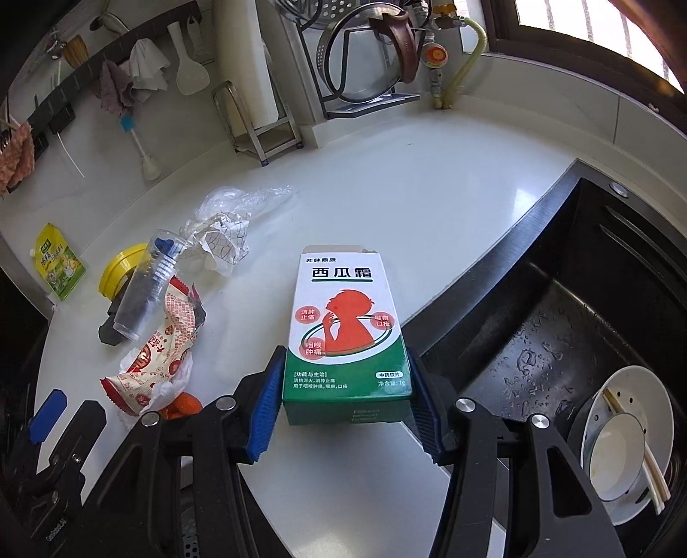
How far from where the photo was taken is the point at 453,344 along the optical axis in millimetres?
158

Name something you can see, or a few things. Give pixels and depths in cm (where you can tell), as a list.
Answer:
- white-and-green medicine box (345, 331): 11.5 cm
- clear plastic cup (144, 296)
- red-patterned snack wrapper (159, 356): 15.6 cm

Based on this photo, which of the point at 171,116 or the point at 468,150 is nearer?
the point at 468,150

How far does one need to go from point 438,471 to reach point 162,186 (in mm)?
674

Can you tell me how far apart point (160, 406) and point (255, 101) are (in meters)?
0.367

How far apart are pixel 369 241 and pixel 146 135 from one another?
1.856ft

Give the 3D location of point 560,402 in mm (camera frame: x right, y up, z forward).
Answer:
(290, -148, 245)

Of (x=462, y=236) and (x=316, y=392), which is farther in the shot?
(x=462, y=236)

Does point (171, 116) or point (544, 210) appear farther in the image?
point (171, 116)

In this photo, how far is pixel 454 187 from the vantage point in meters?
0.239

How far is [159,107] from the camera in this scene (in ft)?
1.149

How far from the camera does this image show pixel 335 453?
0.119 metres

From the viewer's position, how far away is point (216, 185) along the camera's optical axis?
15.91 inches

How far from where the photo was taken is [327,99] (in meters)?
0.328

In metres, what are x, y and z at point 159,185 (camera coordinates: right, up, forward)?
(-0.426, 0.247, 0.457)

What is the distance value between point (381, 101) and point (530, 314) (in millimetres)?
407

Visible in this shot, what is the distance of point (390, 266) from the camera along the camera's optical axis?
0.191 m

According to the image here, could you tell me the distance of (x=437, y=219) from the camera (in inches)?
8.36
